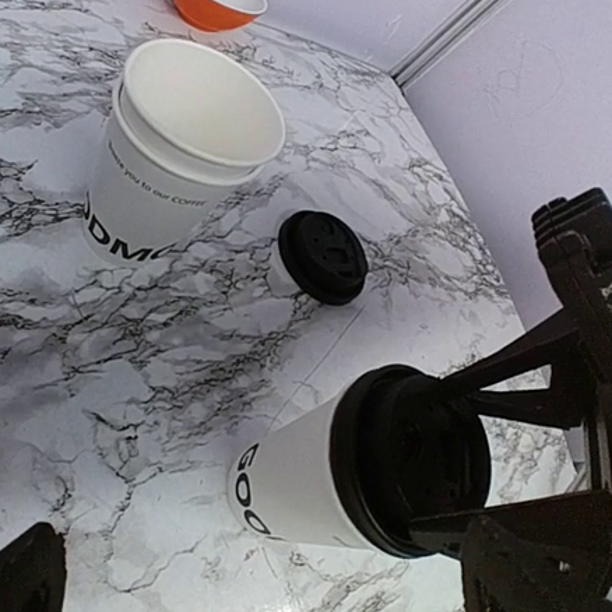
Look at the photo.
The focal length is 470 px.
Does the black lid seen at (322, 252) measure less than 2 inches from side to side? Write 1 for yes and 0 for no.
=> 0
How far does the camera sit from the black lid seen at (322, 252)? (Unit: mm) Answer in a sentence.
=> The camera sees the black lid seen at (322, 252) at a depth of 380 millimetres.
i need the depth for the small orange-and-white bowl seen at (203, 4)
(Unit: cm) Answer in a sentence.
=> Looking through the camera, the small orange-and-white bowl seen at (203, 4) is about 41.9 centimetres away.
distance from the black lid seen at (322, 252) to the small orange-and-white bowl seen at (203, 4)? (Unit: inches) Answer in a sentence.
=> As the crow flies, the black lid seen at (322, 252) to the small orange-and-white bowl seen at (203, 4) is 11.5 inches.
